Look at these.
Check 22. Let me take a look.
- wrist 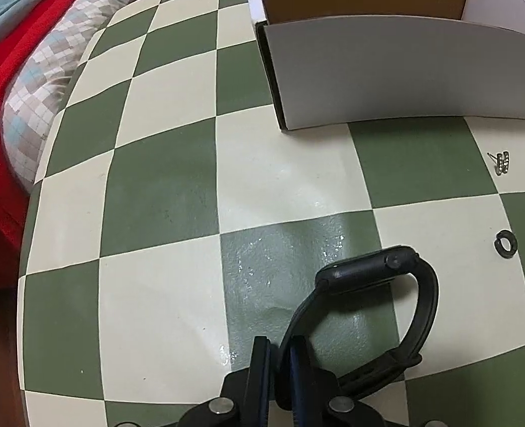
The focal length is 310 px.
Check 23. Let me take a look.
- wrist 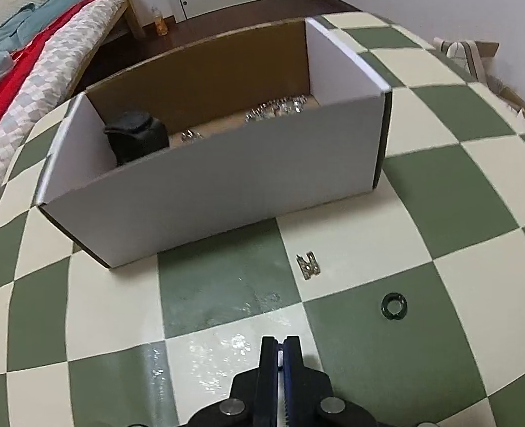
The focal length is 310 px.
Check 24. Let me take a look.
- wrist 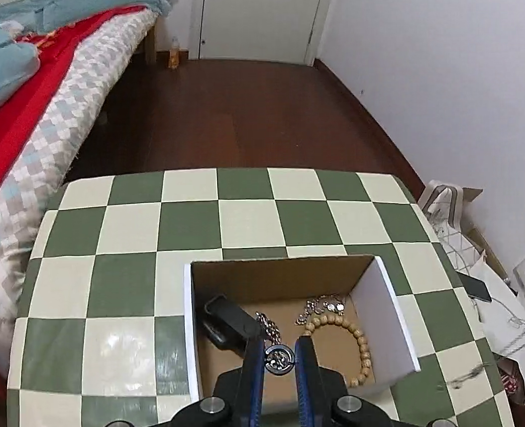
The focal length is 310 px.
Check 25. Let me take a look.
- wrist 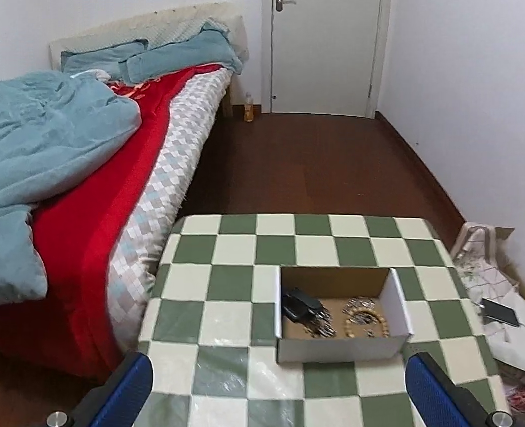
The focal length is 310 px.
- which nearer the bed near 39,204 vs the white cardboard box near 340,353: The white cardboard box
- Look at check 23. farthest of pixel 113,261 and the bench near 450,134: The bench near 450,134
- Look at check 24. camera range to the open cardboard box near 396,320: 0.240 m
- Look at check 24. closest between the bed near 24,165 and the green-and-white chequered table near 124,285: The green-and-white chequered table
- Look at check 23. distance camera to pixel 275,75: 0.233 m
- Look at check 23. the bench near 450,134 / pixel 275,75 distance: 0.145 m
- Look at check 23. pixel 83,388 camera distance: 0.138 m
